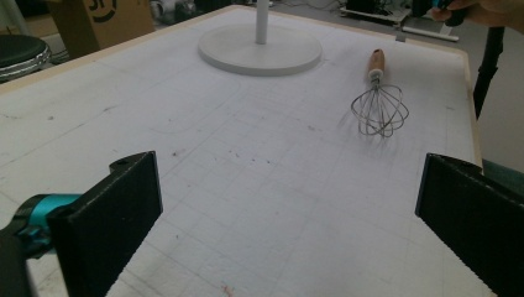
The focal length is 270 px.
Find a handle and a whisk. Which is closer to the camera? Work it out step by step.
Handle: at (377, 60), depth ≈ 41.7 cm
Whisk: at (381, 111), depth ≈ 34.2 cm
Compare the depths: 34.2 < 41.7
Closer to the camera: whisk
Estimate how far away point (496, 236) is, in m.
0.065
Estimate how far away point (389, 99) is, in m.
0.368
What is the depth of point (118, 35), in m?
1.596
